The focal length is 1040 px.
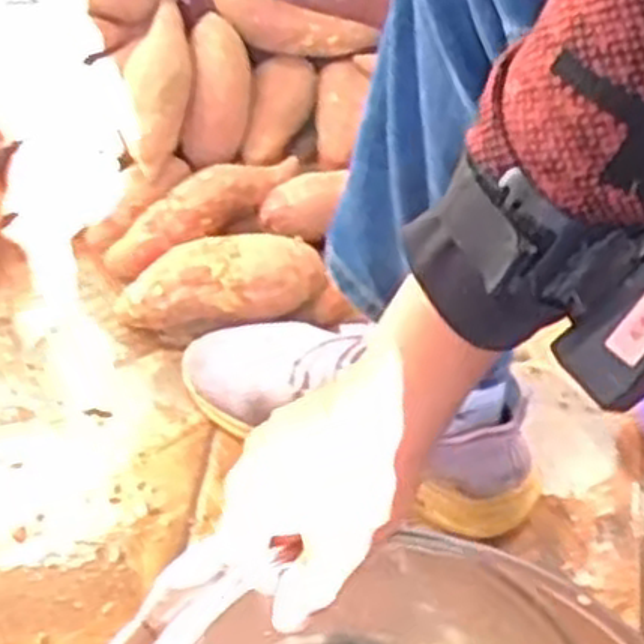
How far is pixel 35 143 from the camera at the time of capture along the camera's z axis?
868mm

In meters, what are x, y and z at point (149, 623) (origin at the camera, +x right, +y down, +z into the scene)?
(-0.087, 0.153, 0.514)

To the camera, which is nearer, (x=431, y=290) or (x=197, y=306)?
(x=431, y=290)

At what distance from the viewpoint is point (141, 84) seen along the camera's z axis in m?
0.80

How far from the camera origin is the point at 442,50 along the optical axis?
0.47 meters

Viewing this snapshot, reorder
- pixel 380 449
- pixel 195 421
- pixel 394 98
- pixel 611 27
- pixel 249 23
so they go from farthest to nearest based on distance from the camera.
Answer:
1. pixel 249 23
2. pixel 195 421
3. pixel 394 98
4. pixel 380 449
5. pixel 611 27

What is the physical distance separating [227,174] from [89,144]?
0.12 meters

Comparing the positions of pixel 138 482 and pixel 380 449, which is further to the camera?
pixel 138 482

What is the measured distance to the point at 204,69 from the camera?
832 mm

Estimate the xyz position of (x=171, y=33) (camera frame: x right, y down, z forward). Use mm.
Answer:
(-118, -226, 826)

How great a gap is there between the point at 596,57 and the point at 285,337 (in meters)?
0.44

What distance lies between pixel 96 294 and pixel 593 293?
1.729ft

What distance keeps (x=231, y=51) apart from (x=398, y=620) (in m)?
0.48

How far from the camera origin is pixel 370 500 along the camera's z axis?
16.46 inches

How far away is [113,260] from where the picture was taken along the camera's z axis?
0.81 m

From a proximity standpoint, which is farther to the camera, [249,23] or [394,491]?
[249,23]

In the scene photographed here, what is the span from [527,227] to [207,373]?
42.6cm

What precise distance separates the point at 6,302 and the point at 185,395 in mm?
170

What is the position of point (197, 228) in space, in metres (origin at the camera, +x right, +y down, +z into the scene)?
(-0.097, -0.072, 0.806)

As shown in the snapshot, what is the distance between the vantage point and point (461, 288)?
0.37m

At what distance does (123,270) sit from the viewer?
0.81m

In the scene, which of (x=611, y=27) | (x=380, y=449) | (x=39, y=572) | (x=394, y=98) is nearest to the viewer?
(x=611, y=27)

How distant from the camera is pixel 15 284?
81.9cm
